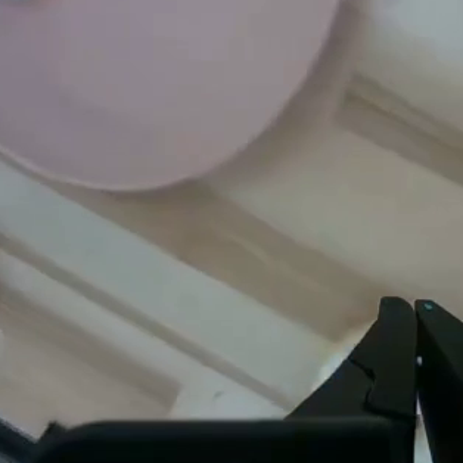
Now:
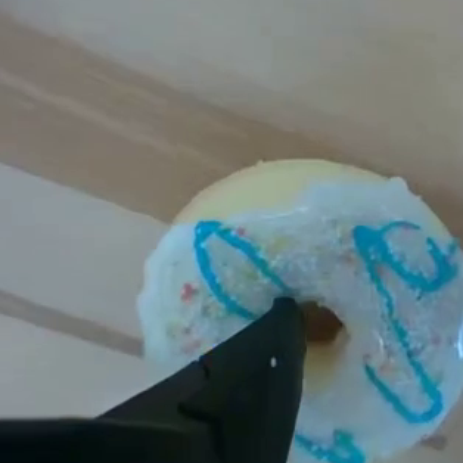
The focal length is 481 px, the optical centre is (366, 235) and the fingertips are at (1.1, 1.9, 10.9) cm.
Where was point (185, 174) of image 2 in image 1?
[341, 312]
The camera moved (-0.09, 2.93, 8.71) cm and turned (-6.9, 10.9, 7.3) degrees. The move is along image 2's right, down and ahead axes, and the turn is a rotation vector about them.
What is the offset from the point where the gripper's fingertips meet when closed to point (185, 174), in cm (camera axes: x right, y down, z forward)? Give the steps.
In image 1: (341, 312)
Lens distortion: small
With the camera's turn undone = (341, 312) rotated by (6.9, -10.9, -7.3) degrees = (255, 263)
Shift in y = 263 - 174 = 89 px
Pixels from centre = 263 - 235 = 28 px
Depth = (focal length · move down - pixels from centre · move ahead) / shift = (481 · 2.93 - 28 · 8.71) / 89 = (1409.33 - 243.88) / 89 = 1165.45 / 89 = 13.1 cm
Right of the camera = (x - centre x) · depth / focal length = (185 - 366) · 13.1 / 481 = -4.9 cm
Down from the camera = (y - centre y) · depth / focal length = (174 - 235) · 13.1 / 481 = -1.7 cm
Offset = (right, down, depth) - fingertips = (-4.9, -1.7, 13.1) - (1.1, 1.9, 10.9) = (-6.0, -3.6, 2.2) cm
If I closed now, would that point be between the fingertips? no
